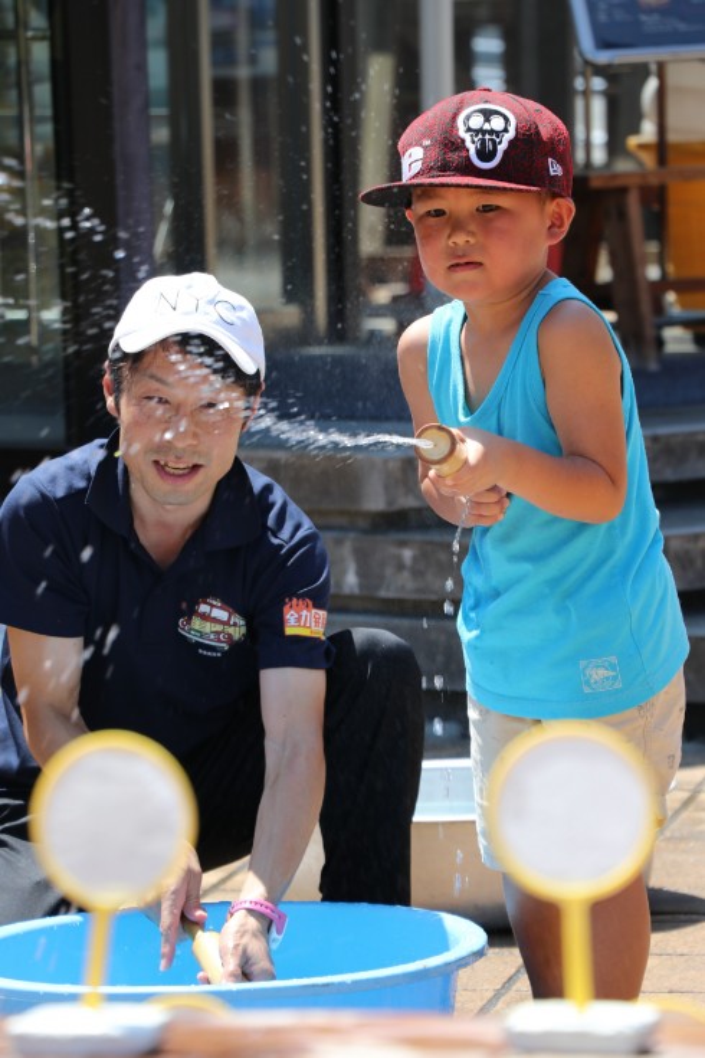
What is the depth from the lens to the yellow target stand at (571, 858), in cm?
243.4
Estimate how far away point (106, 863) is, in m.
2.582
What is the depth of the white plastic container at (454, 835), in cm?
639.1
